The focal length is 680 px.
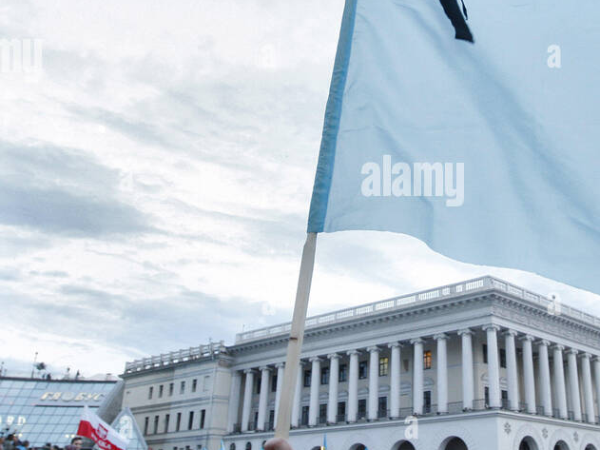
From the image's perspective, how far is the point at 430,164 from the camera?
150 inches

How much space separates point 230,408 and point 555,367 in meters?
32.9

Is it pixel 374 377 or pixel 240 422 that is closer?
pixel 374 377

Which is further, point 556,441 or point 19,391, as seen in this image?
point 19,391

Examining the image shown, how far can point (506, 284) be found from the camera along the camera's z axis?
5139cm

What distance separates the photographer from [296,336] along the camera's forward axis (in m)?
2.84

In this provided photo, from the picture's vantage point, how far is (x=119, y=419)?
102 feet

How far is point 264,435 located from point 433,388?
18693 mm

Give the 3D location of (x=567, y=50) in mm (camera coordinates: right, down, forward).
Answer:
(1578, -1031, 3855)

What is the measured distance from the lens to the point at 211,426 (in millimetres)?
69641

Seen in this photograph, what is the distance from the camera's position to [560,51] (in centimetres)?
387

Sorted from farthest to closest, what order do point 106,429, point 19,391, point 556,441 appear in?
point 19,391 → point 556,441 → point 106,429

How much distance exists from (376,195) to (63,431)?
6074cm

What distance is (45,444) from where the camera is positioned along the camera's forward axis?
185ft

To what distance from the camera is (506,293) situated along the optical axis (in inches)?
1975

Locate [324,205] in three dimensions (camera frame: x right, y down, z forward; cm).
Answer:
(14, -10, 351)

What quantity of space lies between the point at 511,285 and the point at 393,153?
167ft

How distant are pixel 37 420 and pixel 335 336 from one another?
82.7ft

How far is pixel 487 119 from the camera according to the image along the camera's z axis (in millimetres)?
3930

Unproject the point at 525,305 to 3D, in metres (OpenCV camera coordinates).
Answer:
(17.67, 6.36, 51.62)

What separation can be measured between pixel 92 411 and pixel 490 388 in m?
34.5

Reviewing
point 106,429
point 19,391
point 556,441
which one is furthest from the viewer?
point 19,391

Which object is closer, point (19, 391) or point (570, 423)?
point (570, 423)
